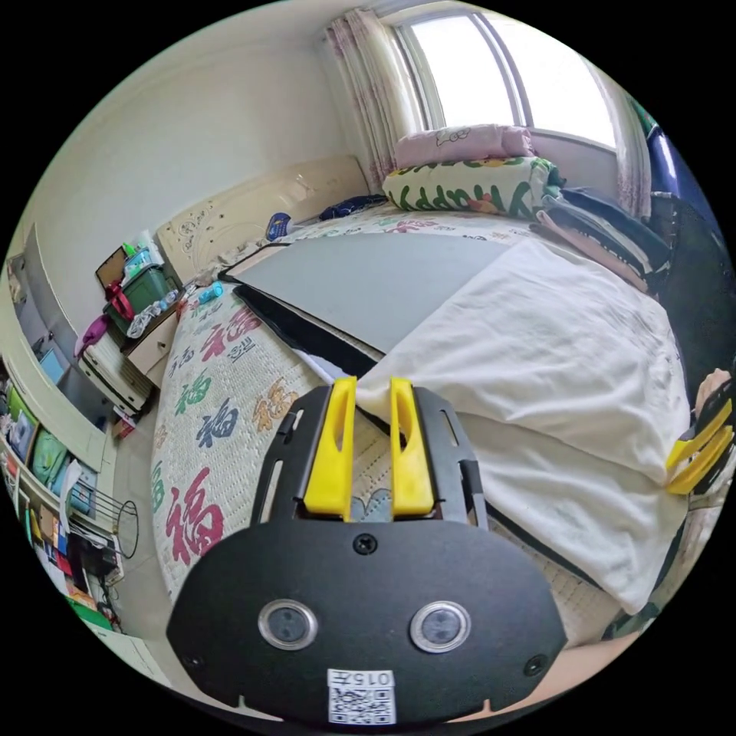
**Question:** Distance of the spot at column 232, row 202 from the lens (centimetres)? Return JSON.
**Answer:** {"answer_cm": 138.5}

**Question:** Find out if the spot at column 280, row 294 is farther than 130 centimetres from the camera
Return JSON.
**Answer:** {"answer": false}

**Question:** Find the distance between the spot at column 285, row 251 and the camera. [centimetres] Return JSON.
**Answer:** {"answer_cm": 109.9}

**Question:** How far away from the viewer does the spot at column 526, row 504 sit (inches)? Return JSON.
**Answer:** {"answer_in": 5.1}

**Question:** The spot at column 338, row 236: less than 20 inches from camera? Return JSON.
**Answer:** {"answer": false}

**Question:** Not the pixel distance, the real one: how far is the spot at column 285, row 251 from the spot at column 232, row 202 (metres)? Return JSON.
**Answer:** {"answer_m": 1.236}

